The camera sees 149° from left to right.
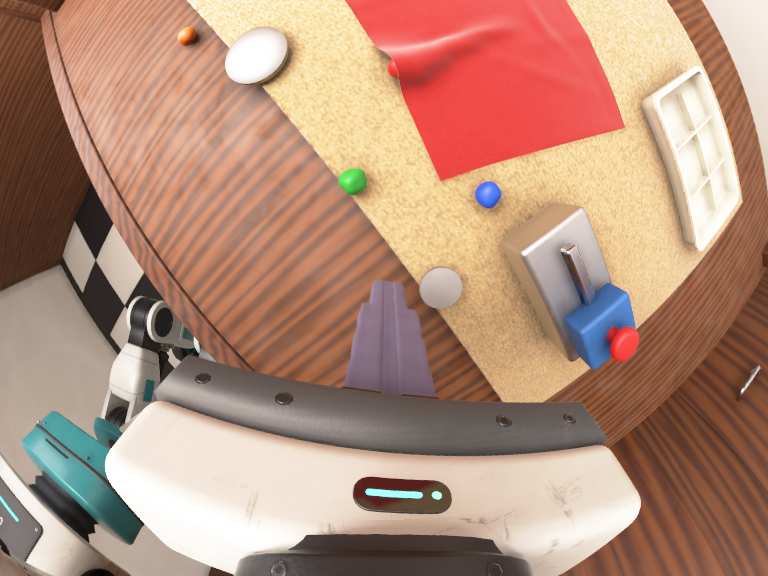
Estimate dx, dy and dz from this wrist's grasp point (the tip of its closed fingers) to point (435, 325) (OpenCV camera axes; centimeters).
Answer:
(5.0, 3.1, 8.1)

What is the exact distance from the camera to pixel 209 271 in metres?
0.27

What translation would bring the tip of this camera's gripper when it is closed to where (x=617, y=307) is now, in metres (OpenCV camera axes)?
(0.178, 0.009, -0.031)

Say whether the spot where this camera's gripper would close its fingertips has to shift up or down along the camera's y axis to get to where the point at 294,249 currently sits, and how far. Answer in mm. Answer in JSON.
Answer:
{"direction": "up", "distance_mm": 42}

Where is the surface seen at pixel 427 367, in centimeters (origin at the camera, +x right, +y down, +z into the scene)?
(1.7, 3.1, 11.1)

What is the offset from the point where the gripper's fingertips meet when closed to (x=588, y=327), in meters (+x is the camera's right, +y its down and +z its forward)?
(0.152, 0.023, -0.025)

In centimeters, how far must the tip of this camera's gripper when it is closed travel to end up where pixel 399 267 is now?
6.7

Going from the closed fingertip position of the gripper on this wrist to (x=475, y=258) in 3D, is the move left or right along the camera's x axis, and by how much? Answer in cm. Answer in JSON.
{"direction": "right", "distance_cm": 7.9}

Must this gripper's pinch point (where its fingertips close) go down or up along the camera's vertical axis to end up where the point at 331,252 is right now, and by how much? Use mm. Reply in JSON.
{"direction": "up", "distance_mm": 39}

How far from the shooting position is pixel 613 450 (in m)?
0.48

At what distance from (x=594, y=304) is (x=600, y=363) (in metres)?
0.05

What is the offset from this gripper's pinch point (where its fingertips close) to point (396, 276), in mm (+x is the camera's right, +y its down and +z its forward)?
(10, -17, 64)

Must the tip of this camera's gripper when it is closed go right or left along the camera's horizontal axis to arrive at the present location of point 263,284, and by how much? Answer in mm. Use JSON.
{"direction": "left", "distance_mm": 121}

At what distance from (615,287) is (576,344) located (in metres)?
0.06

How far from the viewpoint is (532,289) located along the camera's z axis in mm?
226

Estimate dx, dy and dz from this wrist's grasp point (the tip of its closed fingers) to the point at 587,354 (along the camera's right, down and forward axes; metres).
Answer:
(0.161, 0.047, -0.015)

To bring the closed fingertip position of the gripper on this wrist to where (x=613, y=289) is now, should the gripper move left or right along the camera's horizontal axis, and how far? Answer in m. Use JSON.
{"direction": "right", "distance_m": 0.184}

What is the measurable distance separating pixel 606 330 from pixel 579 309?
0.03m

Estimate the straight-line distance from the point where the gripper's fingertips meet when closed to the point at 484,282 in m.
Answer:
0.10

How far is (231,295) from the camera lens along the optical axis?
0.28 metres
